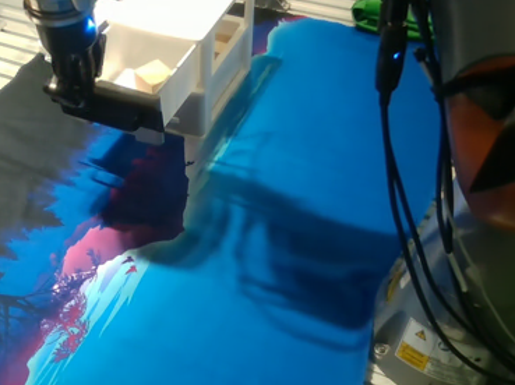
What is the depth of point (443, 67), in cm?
51.4
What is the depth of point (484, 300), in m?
0.65
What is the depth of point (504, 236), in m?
0.52
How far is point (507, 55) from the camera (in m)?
0.47
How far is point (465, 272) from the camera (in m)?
0.66
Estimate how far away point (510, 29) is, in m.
0.46
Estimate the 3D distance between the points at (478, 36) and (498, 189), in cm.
11.7
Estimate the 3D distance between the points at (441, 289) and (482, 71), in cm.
26.8
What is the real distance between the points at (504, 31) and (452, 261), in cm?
27.3
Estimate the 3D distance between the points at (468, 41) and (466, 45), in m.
0.003
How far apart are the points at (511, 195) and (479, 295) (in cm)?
18.7
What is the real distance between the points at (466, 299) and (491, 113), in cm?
24.2
